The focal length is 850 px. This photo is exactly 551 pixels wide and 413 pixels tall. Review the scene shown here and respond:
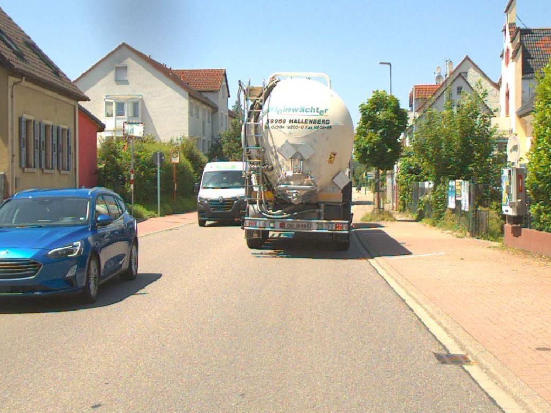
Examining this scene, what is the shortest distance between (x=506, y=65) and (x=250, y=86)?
136 ft

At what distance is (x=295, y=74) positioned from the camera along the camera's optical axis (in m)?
18.7

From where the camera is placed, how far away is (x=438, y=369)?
24.2 feet

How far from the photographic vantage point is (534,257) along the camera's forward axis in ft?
56.0

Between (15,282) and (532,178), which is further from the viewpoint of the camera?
(532,178)

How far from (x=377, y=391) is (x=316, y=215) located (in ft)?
39.8

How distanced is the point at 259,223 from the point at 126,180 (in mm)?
21033

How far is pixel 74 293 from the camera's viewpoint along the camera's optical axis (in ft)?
37.4

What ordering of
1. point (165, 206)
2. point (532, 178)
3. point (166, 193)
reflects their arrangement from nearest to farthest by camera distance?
point (532, 178) < point (165, 206) < point (166, 193)

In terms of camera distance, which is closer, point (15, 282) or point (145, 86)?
point (15, 282)

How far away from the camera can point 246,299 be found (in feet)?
38.9

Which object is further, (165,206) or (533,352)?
(165,206)

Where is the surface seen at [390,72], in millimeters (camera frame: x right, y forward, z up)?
(6760, 49716, 7516)

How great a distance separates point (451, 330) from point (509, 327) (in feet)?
2.04

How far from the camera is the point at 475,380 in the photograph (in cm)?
690

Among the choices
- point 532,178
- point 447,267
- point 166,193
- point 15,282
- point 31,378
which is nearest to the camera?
point 31,378

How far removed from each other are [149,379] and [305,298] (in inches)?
208

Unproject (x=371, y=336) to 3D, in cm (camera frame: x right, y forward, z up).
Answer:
(101, 893, -129)

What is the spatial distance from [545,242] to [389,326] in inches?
349

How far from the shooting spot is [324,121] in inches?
710

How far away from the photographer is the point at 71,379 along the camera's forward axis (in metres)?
6.91

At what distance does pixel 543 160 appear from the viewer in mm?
16905

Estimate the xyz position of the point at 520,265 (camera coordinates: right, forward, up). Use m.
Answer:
(4.52, 15.64, -1.04)
